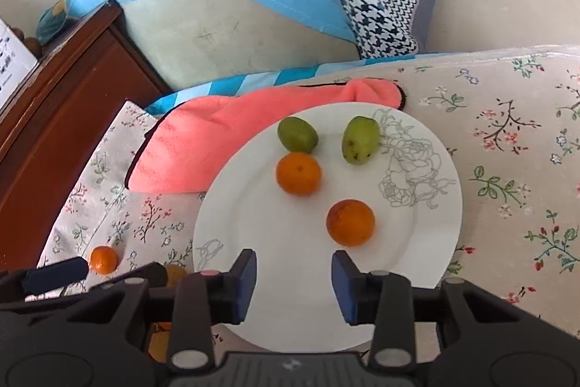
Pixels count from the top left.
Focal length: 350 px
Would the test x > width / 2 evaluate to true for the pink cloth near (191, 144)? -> No
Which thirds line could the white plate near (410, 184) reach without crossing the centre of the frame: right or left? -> Right
